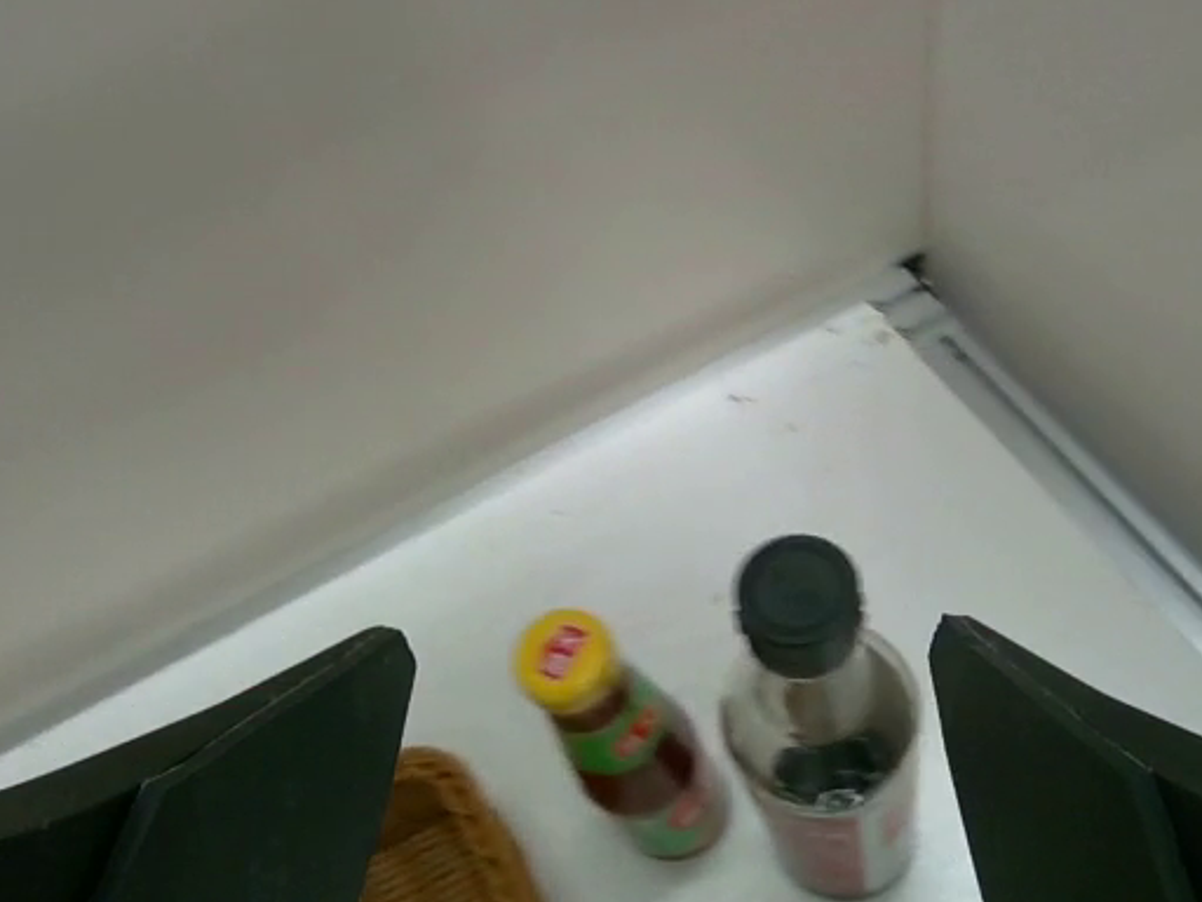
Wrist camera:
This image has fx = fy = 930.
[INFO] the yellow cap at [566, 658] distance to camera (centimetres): 29.1
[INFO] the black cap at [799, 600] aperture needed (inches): 1.1
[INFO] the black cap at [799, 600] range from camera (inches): 8.7
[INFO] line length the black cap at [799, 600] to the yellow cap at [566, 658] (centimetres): 9.9
